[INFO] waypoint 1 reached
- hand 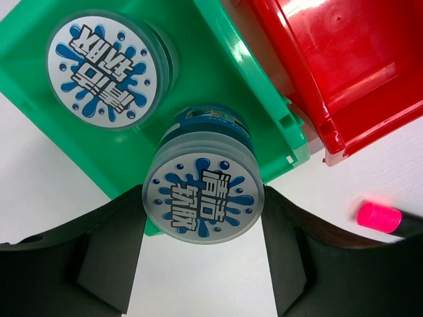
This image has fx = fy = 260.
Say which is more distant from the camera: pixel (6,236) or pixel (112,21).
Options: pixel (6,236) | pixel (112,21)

pixel (6,236)

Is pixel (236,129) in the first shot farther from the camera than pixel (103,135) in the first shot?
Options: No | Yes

No

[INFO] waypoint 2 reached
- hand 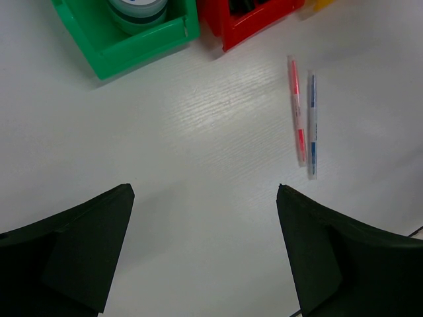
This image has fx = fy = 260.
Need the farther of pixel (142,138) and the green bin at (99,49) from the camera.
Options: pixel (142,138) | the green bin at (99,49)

pixel (142,138)

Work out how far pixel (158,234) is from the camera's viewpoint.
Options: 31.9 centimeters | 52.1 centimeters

31.9 centimeters

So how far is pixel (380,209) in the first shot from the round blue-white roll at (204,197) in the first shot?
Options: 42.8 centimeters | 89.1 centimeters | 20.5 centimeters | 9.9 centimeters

20.5 centimeters

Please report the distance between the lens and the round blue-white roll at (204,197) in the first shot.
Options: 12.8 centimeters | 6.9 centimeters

12.8 centimeters

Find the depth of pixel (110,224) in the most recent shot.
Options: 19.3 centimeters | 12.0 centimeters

12.0 centimeters

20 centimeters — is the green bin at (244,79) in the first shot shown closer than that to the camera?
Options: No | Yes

Yes

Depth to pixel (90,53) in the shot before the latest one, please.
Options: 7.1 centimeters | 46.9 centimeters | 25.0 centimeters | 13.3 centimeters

13.3 centimeters

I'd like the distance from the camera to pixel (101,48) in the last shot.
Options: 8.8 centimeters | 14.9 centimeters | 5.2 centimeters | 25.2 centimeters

25.2 centimeters

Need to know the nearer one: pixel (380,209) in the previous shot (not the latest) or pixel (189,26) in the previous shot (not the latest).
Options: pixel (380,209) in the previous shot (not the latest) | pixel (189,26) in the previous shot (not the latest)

pixel (189,26) in the previous shot (not the latest)

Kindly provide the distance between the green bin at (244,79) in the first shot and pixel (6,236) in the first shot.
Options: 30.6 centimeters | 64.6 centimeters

30.6 centimeters

